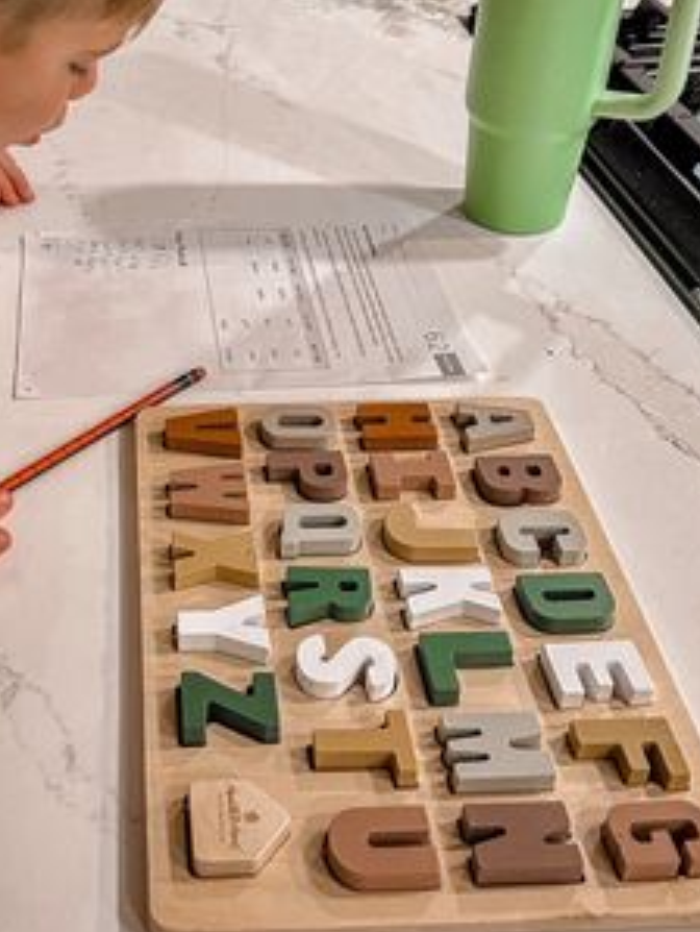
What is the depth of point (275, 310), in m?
0.961
